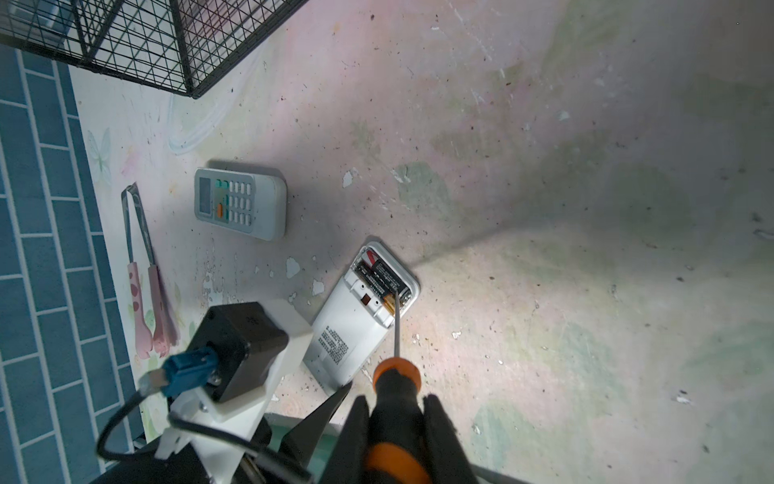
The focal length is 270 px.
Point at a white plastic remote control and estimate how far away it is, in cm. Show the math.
Location: (240, 202)
Edge pixels: (236, 230), (243, 172)
Apparent size = √((243 - 236)² + (230 - 172)²) = 58 px
Physical size ≈ 5.3 cm
Depth = focal length · physical size / apparent size = 270 · 5.3 / 58 = 24.7 cm
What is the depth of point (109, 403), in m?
0.514
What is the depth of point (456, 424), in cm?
19.5
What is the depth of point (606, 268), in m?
0.144
